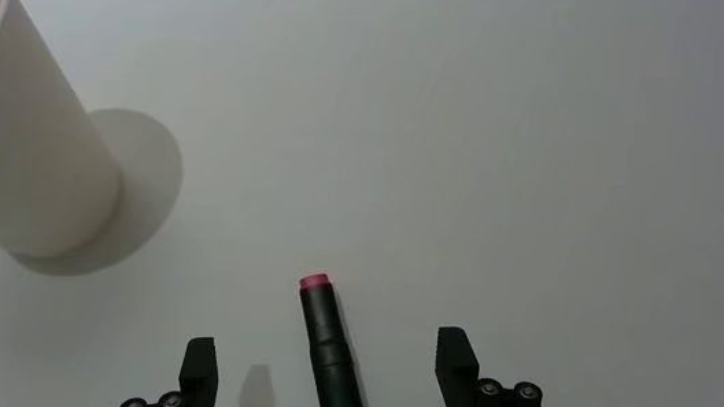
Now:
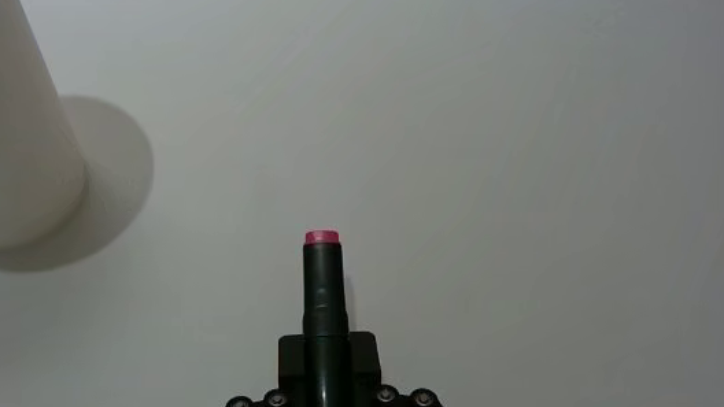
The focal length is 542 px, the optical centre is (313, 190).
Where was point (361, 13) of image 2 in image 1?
out of view
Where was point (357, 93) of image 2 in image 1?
[373, 73]
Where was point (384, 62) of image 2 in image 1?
[399, 39]
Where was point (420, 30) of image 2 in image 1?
[433, 2]
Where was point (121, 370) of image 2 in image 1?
[165, 361]
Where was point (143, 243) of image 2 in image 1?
[177, 240]
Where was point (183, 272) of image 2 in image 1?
[216, 264]
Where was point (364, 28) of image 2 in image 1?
[376, 7]
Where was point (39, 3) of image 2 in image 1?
[67, 26]
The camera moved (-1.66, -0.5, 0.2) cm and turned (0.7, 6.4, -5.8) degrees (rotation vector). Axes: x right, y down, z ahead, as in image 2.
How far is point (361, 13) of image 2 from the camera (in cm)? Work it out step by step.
Same point in image 1: out of view, so can't triangulate
Depth ≈ 30.3 cm
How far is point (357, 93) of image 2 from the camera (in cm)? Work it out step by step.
Same point in image 1: (373, 73)
Lens distortion: small
Without the rotation = (373, 73) rotated by (-0.7, -6.4, 5.8) degrees = (323, 84)
Disparity in x = 323 − 357 = -34 px
Pixels from centre = 323 − 313 = 10 px
Depth = (focal length × move right − pixels from centre × move ahead) ÷ disparity = (542 × (-1.66) − 10 × 0.2) ÷ (-34) = (-899.72 − 2) ÷ (-34) = -901.72 ÷ (-34) = 26.5 cm
